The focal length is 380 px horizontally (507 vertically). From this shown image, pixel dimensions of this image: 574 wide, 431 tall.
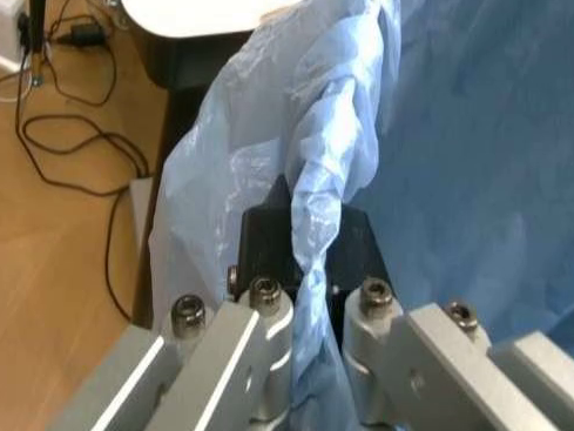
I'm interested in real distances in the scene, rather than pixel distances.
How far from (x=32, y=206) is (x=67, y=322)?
0.26 meters

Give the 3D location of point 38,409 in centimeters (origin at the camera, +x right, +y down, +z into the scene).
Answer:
(-51.3, 29.9, 75.9)

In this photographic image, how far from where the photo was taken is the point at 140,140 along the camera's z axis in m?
1.14

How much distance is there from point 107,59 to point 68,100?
0.624ft

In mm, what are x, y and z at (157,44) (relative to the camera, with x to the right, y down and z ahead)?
(-84, -84, 240)

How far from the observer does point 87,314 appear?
0.87 metres

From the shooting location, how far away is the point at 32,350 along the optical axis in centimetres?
79.7

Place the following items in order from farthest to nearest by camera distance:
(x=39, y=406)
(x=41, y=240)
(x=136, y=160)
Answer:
(x=136, y=160) → (x=41, y=240) → (x=39, y=406)

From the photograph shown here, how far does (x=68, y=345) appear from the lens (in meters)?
0.83

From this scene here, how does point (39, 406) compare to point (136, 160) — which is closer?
point (39, 406)

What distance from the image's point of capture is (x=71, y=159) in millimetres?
1022

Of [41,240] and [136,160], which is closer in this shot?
[41,240]

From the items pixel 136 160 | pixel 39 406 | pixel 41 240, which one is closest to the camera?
pixel 39 406

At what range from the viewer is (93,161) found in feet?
3.42

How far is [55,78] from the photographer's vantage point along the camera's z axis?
3.643 feet

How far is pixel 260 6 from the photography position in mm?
273

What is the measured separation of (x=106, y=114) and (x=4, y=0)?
0.33 m

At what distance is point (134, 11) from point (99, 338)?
2.562 feet

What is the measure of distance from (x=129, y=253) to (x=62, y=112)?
403mm

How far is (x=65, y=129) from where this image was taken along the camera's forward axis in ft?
3.45

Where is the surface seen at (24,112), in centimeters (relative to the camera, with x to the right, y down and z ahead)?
(-74.5, -21.9, 102.2)

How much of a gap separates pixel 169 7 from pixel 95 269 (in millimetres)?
817
